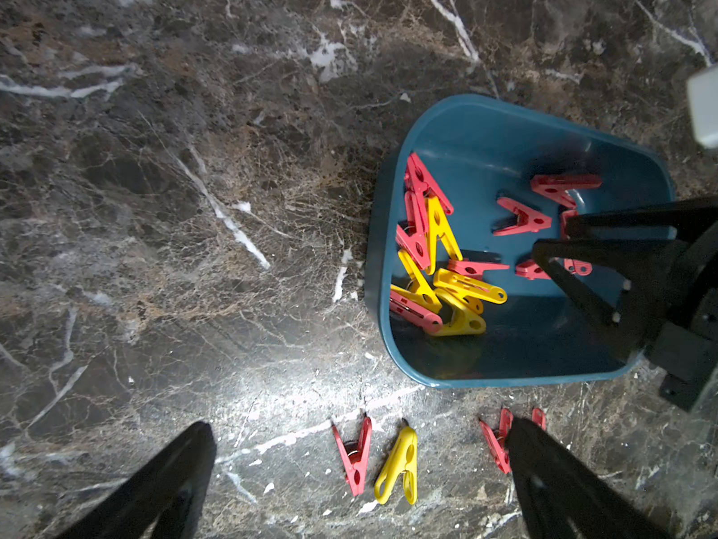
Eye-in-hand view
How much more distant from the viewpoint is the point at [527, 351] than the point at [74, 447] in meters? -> 0.064 meters
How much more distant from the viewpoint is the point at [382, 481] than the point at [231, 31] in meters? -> 0.068 meters
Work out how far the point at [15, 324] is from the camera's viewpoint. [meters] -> 0.172 meters
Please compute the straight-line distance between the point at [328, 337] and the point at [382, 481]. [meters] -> 0.125 meters
